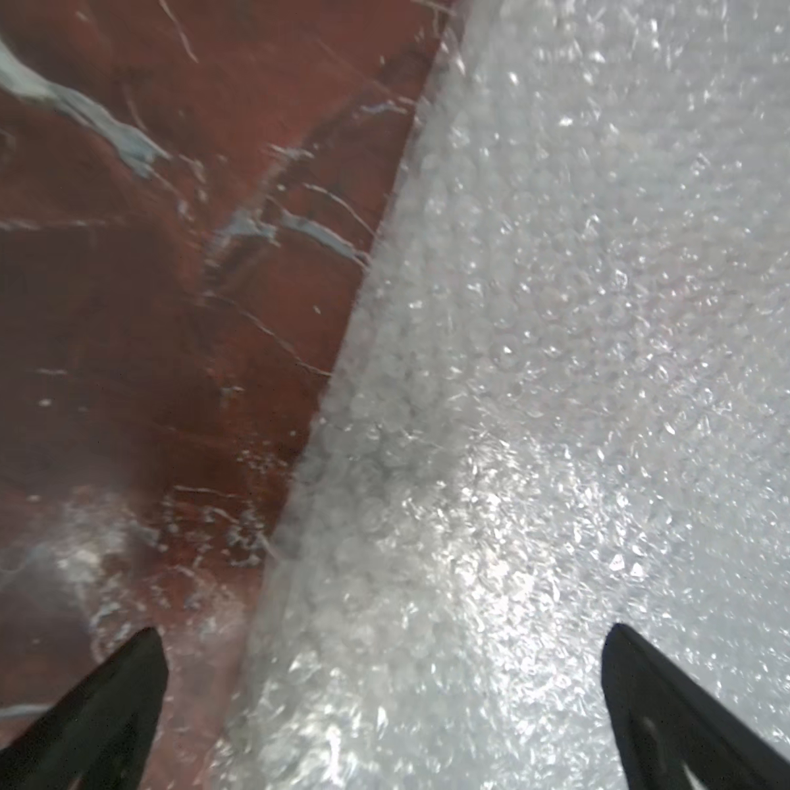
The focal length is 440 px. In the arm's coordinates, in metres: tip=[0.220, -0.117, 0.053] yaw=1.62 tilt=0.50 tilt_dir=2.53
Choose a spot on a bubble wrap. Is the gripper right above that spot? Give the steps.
Bubble wrap: at (667, 407)
Spot straight below the gripper: (340, 563)
Offset right in the picture ≈ 0.121 m
Offset up in the picture ≈ 0.040 m
Picture right, in the arm's axes = (cos(yaw), sin(yaw)) = (cos(1.62), sin(1.62)) = (-0.049, 0.999)
Picture up, in the arm's axes = (-sin(yaw), cos(yaw)) = (-0.999, -0.049)
Move = offset right × picture right + offset up × picture up = 0.121 × (-0.049, 0.999) + 0.040 × (-0.999, -0.049) = (-0.046, 0.119) m
Goal = tip + move = (0.220, -0.117) + (-0.046, 0.119) = (0.174, 0.002) m
Length of the move = √((-0.046)² + 0.119²) = 0.128 m
Lined up (within 0.02 m)? 0.128 ≥ 0.02, so no
